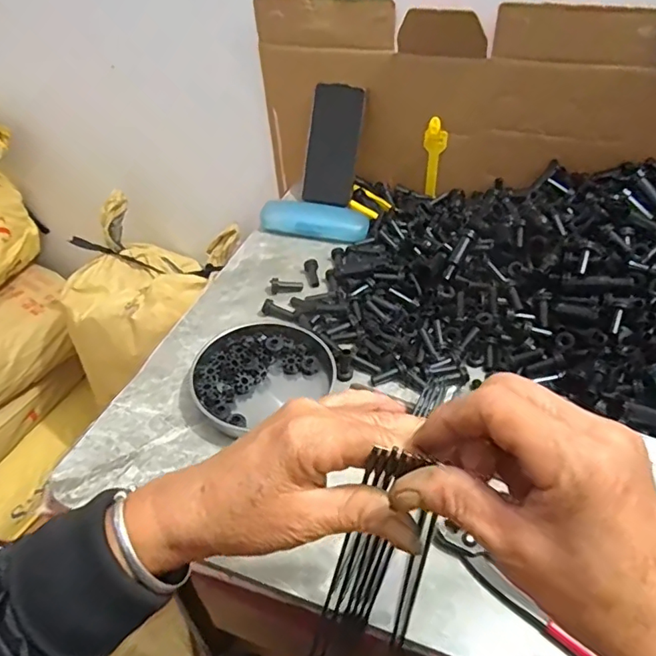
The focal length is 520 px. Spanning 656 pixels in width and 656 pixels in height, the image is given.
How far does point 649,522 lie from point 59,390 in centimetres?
134.3

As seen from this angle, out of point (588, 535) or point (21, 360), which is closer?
point (588, 535)

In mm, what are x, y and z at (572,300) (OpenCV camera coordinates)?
(266, -29, 552)

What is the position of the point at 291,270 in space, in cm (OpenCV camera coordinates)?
(-4.7, -7.5, 68.1)

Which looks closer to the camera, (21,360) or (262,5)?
(262,5)

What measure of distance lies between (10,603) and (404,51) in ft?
2.38

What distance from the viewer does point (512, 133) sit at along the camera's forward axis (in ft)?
2.40

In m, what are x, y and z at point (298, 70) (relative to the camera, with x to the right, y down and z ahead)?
(-0.044, -0.386, 0.783)

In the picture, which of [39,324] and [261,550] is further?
[39,324]

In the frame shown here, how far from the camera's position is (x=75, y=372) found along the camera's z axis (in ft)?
4.25

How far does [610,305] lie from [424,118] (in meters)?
0.40

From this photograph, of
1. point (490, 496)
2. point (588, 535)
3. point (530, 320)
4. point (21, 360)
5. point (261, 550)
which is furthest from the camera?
point (21, 360)

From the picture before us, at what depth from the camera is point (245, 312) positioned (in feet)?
2.06

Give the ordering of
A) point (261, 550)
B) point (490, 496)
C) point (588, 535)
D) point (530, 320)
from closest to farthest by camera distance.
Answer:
point (588, 535) < point (490, 496) < point (261, 550) < point (530, 320)

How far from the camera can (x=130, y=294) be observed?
3.194 feet

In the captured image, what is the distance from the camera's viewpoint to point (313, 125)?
78.4cm

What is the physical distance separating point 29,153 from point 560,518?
1.45 meters

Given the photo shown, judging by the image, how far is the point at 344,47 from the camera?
0.73m

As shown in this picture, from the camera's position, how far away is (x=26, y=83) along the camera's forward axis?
120.2cm

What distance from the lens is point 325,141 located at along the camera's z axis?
79.5 cm

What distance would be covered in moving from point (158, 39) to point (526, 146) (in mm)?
953

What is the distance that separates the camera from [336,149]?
0.80 meters

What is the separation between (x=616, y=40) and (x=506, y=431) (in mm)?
607
